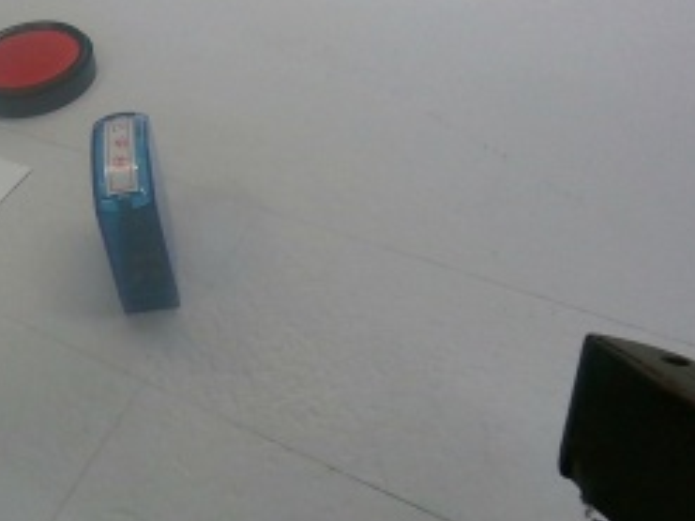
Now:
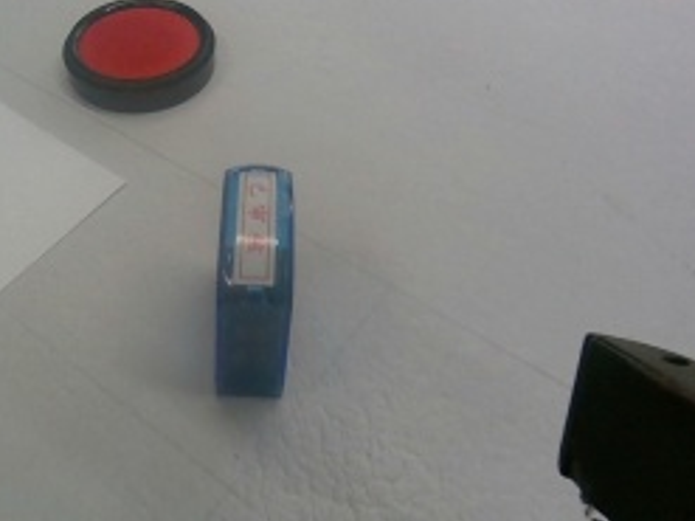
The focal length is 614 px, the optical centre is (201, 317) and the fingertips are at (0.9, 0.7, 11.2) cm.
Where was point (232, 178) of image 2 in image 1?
[98, 129]
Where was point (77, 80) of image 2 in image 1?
out of view
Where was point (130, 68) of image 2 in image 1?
[22, 79]
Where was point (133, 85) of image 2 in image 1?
[26, 92]
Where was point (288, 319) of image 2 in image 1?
[161, 228]
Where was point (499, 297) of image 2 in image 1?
[351, 200]
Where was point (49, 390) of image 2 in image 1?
out of view
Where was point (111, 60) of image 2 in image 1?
[4, 75]
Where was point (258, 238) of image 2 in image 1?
[121, 160]
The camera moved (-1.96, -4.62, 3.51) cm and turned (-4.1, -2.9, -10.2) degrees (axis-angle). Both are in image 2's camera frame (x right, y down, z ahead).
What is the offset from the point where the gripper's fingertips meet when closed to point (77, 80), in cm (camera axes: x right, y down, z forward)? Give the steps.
Same point in image 1: out of view, so can't triangulate
Estimated depth ≈ 26.8 cm
Right of the camera = (x − centre x) × depth / focal length = (77 − 201) × 26.8 / 614 = -5.4 cm
Down from the camera = (y − centre y) × depth / focal length = (80 − 317) × 26.8 / 614 = -10.3 cm
From the fingertips = (right, down, depth) − fingertips = (-5.4, -10.3, 26.8) − (0.9, 0.7, 11.2) = (-6.3, -11.0, 15.6) cm
Would closing now pinch that exact spot? no
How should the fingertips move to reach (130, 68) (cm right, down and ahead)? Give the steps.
Same point in image 1: (22, 79)
Lens distortion: small
Corrected for the turn = (22, 79) rotated by (4.1, 2.9, 10.2) degrees = (99, 4)
Shift in y = 4 − 68 = -64 px
Pixels from centre = 4 − 317 = -313 px
Depth = (focal length × move down − pixels from centre × move ahead) / shift = (614 × (-4.62) − (-313) × 3.51) / (-64) = (-2836.68 − (-1098.63)) / (-64) = -1738.05 / (-64) = 27.2 cm
Right of the camera = (x − centre x) × depth / focal length = (130 − 201) × 27.2 / 614 = -3.1 cm
Down from the camera = (y − centre y) × depth / focal length = (68 − 317) × 27.2 / 614 = -11.0 cm
From the fingertips = (right, down, depth) − fingertips = (-3.1, -11.0, 27.2) − (0.9, 0.7, 11.2) = (-4.0, -11.7, 16.0) cm
Would closing now pinch that exact spot? no
